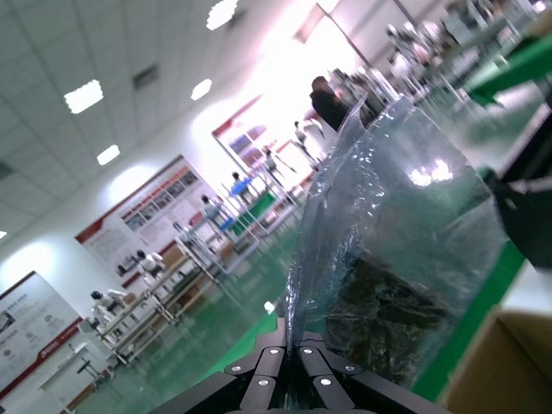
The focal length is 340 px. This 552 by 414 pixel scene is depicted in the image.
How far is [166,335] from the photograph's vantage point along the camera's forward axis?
649.8 cm

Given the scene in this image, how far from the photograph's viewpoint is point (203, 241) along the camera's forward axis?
23.954 ft

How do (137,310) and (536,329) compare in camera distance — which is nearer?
(536,329)

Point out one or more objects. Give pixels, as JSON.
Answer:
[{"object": "dark board", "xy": [393, 314]}, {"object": "bag", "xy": [388, 259]}]

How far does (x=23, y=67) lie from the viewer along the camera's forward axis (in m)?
3.754

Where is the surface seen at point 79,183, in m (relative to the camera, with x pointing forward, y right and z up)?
(7.242, -4.181, 0.481)

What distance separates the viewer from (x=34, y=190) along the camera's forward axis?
6.115 m

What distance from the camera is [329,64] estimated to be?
339.54 inches

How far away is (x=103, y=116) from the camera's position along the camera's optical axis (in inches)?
228.68

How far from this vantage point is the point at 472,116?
161.24 inches

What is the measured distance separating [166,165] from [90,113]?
8.833ft

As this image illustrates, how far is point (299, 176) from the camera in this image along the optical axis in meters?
8.471

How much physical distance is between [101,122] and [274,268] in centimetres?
397.7

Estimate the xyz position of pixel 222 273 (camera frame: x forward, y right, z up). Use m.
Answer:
(7.250, -1.105, -1.460)

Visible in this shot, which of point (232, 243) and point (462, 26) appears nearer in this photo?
point (462, 26)

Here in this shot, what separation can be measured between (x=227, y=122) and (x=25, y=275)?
17.792 feet

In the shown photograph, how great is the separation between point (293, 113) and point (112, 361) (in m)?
6.846

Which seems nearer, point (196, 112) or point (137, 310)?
point (137, 310)
